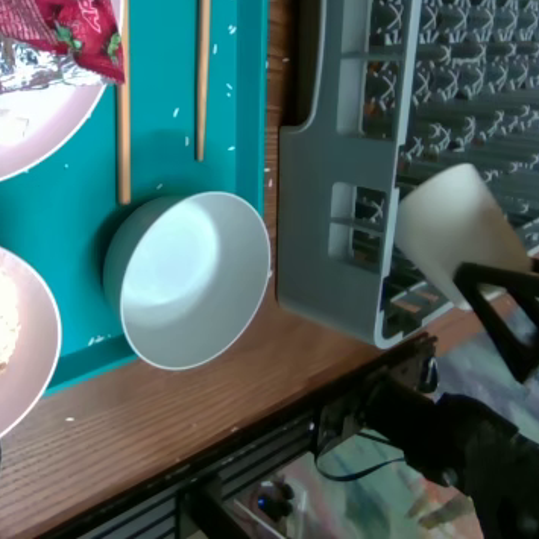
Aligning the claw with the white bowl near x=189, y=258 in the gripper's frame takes 0.034 m to the left and 0.080 m down.
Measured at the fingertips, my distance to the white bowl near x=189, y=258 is 0.268 m.
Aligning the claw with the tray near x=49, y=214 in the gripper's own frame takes 0.107 m to the left and 0.026 m down.
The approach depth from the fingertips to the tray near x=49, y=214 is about 0.198 m.
